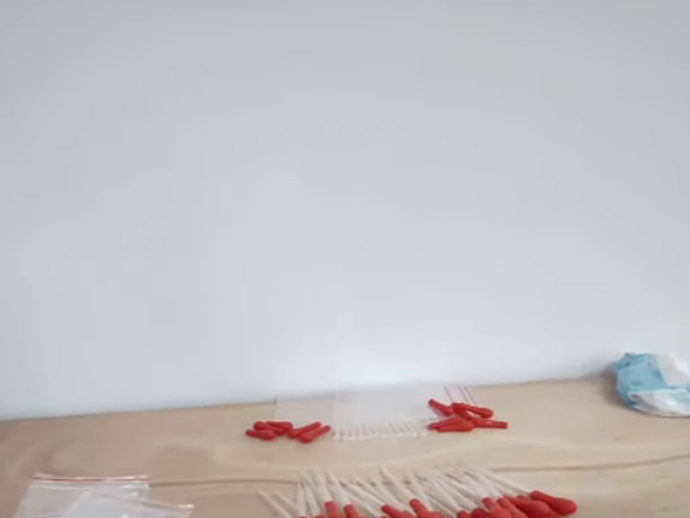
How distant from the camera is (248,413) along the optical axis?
61.3 cm

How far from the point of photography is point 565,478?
42.9 cm

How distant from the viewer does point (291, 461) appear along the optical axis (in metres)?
0.48

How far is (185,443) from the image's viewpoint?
1.739 feet

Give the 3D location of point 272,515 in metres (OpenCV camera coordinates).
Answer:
(-0.060, 0.276, 0.380)

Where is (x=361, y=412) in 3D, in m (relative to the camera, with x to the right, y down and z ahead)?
(0.019, 0.236, 0.590)

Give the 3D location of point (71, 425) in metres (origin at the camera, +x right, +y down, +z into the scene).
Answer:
(-0.333, 0.262, 0.592)

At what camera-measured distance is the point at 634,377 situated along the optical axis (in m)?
0.59

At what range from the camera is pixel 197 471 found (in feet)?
1.52

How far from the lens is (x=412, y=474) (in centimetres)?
44.0

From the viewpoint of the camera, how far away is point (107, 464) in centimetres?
48.8

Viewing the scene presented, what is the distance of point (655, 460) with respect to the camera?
1.507ft
